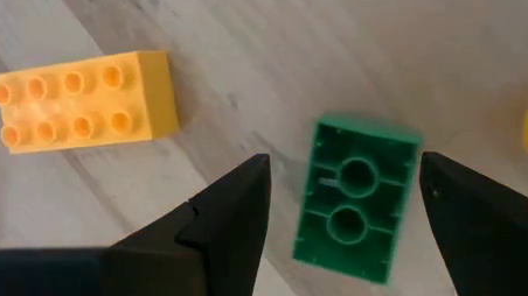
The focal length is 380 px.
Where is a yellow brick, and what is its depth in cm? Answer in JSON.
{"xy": [85, 100], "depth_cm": 13.1}
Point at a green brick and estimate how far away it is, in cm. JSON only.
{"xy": [354, 199], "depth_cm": 11.4}
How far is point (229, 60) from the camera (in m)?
0.140
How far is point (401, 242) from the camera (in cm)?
13.5
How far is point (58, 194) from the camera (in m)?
0.163
